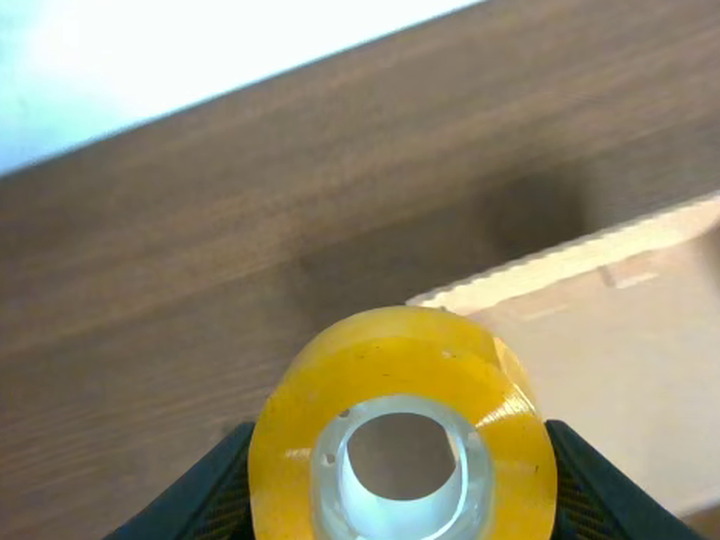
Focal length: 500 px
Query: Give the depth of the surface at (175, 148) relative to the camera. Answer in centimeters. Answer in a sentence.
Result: The depth at the surface at (175, 148) is 41.3 cm.
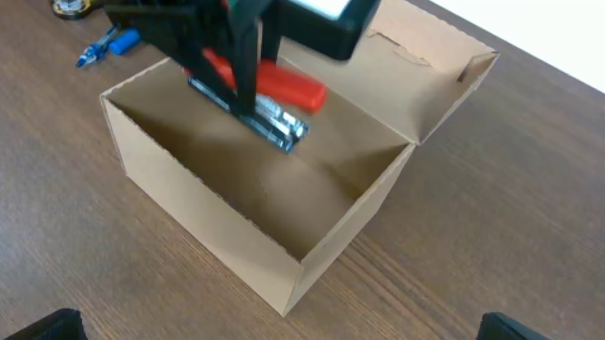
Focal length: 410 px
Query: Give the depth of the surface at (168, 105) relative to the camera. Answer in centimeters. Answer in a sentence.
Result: The depth at the surface at (168, 105) is 35.0 cm.
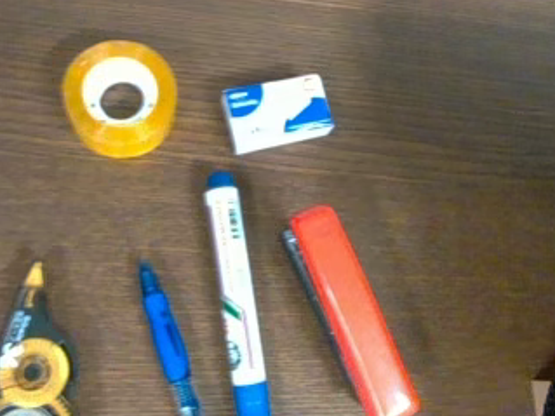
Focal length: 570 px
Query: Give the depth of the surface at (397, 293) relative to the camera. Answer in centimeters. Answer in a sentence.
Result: The depth at the surface at (397, 293) is 29.6 cm.
